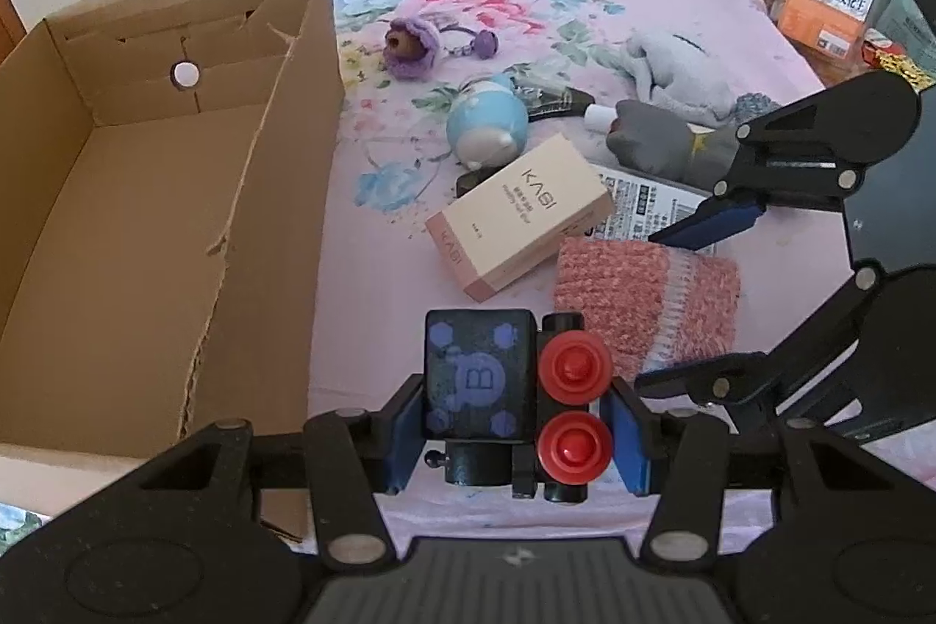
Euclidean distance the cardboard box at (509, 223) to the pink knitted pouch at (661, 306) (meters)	0.07
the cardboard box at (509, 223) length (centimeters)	8
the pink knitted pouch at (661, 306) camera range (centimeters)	22
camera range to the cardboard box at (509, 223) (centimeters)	24
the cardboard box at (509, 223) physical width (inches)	2
